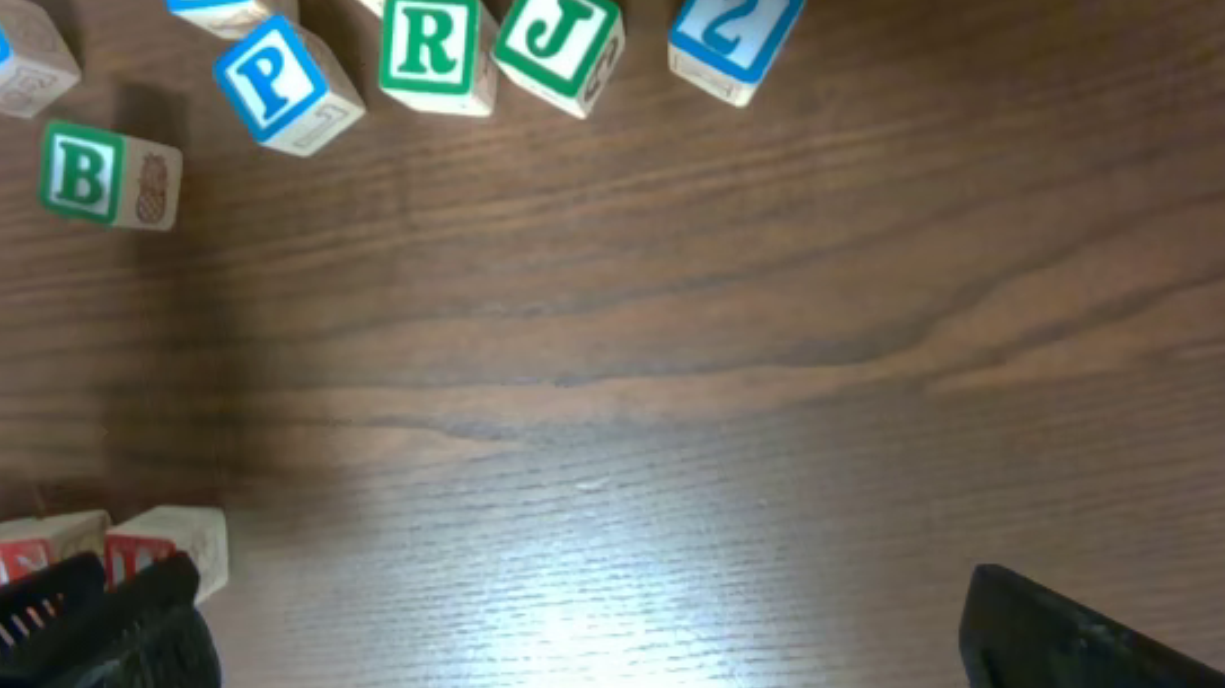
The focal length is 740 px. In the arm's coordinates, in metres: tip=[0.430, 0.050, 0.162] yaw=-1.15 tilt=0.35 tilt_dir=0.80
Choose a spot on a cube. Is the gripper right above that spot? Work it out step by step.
Cube: at (725, 21)
Going straight down, the gripper lands at: (633, 432)
Gap right in the picture ≈ 0.027 m
Gap up in the picture ≈ 0.126 m
Picture right, in the arm's axes = (cos(yaw), sin(yaw)) = (cos(-1.15), sin(-1.15)) = (0.408, -0.913)
Picture up, in the arm's axes = (-sin(yaw), cos(yaw)) = (0.913, 0.408)
Move = gap right * picture right + gap up * picture up = 0.027 * (0.408, -0.913) + 0.126 * (0.913, 0.408) = (0.126, 0.027) m
Target = tip + move = (0.430, 0.050) + (0.126, 0.027) = (0.556, 0.077) m
Distance to move = sqrt(0.126^2 + 0.027^2) = 0.129 m
Lined up (within 0.02 m)? 0.129 >= 0.02, so no
